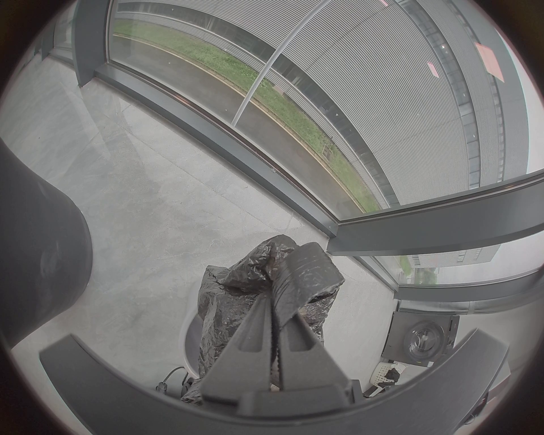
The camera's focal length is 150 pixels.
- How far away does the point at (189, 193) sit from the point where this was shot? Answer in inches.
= 16
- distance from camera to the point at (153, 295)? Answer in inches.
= 12
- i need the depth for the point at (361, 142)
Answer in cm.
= 35
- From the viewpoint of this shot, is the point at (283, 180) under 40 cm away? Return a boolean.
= False
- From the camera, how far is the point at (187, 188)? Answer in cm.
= 42
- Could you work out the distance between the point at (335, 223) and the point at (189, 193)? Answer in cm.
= 66
